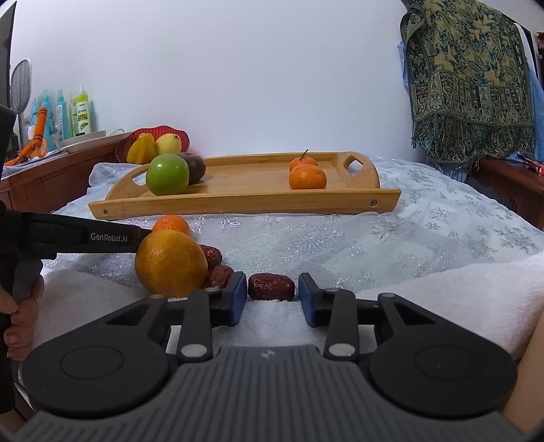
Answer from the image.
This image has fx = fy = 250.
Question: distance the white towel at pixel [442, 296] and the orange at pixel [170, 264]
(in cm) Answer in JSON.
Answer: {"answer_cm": 16.0}

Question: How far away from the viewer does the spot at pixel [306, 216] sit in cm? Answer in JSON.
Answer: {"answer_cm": 25.1}

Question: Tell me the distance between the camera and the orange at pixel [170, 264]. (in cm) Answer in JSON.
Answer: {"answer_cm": 13.0}

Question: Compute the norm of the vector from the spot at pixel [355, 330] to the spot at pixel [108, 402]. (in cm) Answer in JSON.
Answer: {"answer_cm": 6.7}

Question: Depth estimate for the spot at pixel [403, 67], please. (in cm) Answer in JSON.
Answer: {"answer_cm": 61.0}

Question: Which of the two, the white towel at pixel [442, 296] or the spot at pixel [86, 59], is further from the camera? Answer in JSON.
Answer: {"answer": "spot at pixel [86, 59]"}

